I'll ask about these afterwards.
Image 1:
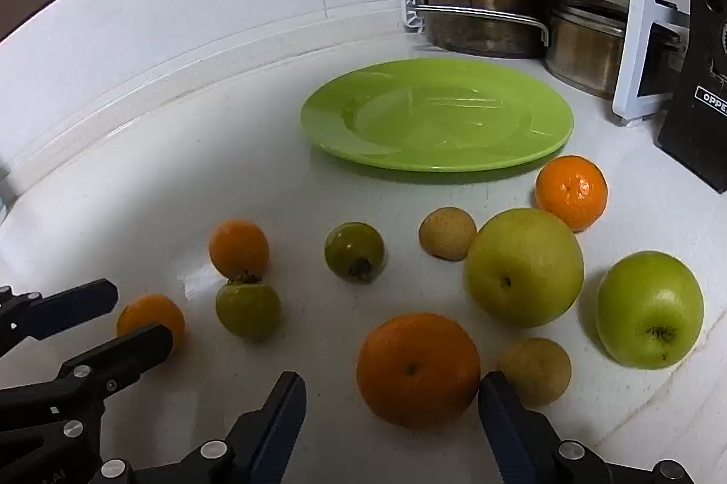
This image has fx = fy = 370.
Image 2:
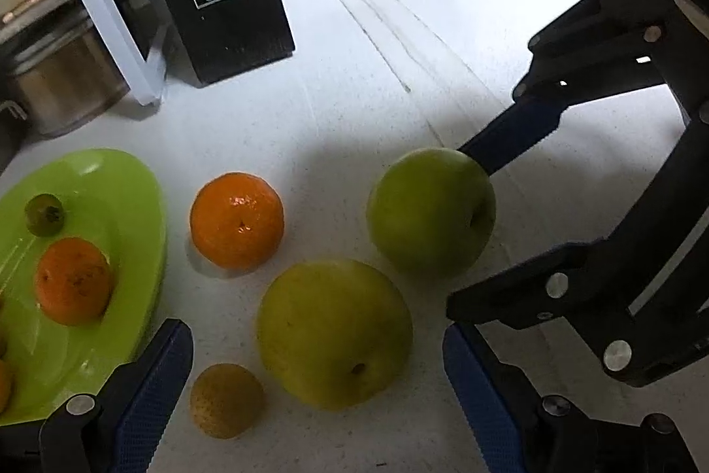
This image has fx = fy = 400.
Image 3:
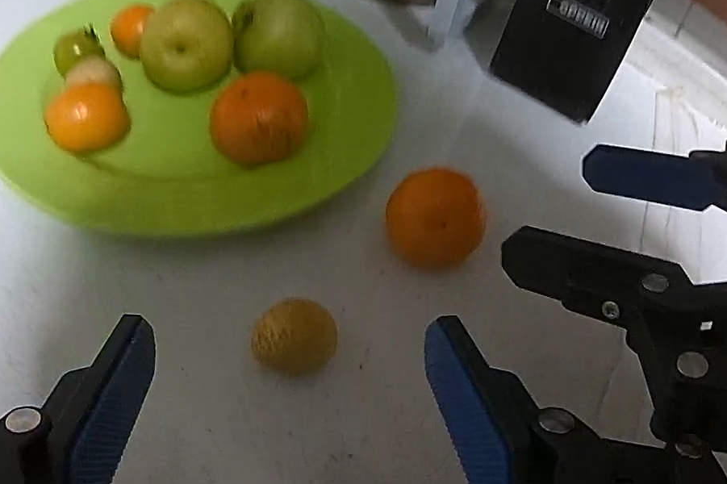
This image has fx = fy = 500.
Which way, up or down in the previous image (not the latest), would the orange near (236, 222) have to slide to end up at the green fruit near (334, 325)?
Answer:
down
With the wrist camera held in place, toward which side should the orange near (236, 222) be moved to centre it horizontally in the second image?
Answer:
right
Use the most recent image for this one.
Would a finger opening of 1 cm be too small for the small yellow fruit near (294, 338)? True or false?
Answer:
true
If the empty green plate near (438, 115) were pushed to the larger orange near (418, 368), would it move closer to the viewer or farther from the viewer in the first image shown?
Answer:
closer
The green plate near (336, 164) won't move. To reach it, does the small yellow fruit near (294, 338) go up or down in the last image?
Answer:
up
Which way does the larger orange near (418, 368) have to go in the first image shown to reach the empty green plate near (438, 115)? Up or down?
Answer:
up
